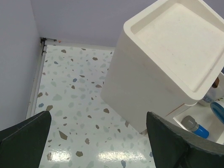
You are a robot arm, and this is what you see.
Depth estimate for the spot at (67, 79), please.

53.7 centimetres

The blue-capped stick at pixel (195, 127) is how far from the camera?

42.0 centimetres

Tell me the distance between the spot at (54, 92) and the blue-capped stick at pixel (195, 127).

41.0 centimetres

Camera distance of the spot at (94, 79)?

56.0 centimetres

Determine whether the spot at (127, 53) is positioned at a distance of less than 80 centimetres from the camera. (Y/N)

Y

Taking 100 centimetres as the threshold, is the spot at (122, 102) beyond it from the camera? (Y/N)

N

